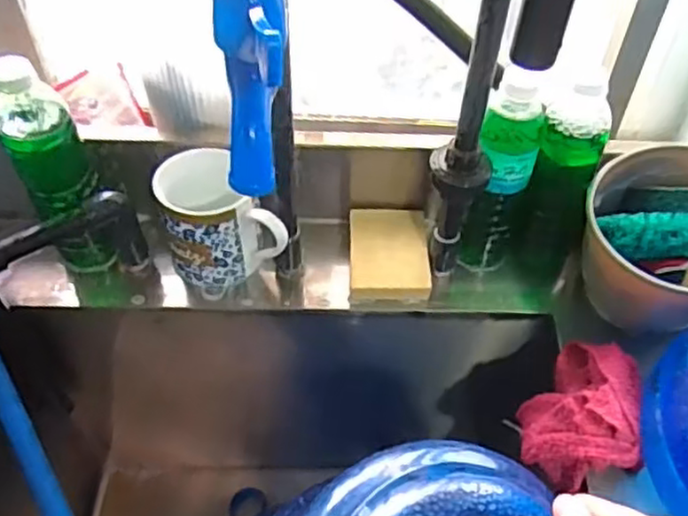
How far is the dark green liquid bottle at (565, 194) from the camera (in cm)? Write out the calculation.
Opposite edges: (585, 84), (539, 284)
Physical size ≈ 19.0 cm
Size in pixels = √((585 − 539)² + (284 − 84)²) = 205 px
Focal length ≈ 700 px
Distance from the camera = focal length × physical size / size in pixels = 700 × 19.0 / 205 = 64.9 cm
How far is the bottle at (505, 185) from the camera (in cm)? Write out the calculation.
Opposite edges: (521, 68), (483, 272)
Physical size ≈ 19.1 cm
Size in pixels = √((521 − 483)² + (272 − 68)²) = 208 px
Distance from the camera = focal length × physical size / size in pixels = 700 × 19.1 / 208 = 64.3 cm
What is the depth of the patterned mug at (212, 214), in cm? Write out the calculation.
Opposite edges: (164, 160), (252, 275)
Physical size ≈ 13.7 cm
Size in pixels = √((252 − 164)² + (275 − 160)²) = 145 px
Distance from the camera = focal length × physical size / size in pixels = 700 × 13.7 / 145 = 66.1 cm
